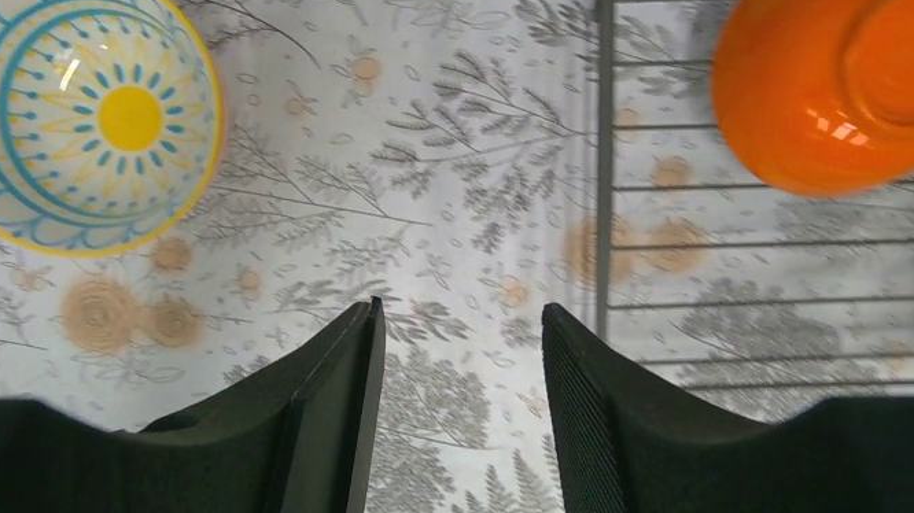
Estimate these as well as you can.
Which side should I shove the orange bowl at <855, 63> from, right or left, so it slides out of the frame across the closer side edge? Left
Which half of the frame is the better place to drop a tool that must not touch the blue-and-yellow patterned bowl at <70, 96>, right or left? Right
